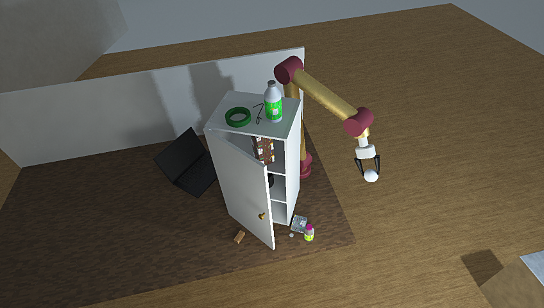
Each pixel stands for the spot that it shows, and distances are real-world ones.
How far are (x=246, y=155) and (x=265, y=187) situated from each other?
143 millimetres

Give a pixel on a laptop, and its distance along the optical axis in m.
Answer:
(187, 163), 1.885 m

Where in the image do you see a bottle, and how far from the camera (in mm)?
[308, 233], 1445 mm

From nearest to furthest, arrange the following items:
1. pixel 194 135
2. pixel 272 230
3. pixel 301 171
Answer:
pixel 272 230 < pixel 301 171 < pixel 194 135

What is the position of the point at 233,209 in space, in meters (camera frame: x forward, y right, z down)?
(1.530, -0.200, 0.290)

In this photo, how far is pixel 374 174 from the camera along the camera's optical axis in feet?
4.580

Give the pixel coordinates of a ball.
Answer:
(371,175)

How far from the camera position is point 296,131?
129.8 centimetres

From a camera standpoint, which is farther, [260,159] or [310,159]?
[310,159]

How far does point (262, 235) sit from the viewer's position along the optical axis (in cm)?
145.7

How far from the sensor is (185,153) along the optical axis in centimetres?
186.7

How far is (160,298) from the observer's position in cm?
224.1

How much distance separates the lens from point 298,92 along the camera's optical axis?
4.721ft

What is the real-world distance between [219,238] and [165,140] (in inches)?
35.64

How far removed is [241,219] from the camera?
5.045 feet

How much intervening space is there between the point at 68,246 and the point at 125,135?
753 mm

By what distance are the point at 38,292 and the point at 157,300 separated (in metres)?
0.972

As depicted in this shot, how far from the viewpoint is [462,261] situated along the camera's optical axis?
7.552 ft

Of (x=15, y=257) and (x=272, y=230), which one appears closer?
(x=272, y=230)

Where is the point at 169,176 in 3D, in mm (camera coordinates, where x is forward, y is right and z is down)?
(1792, -631, 136)
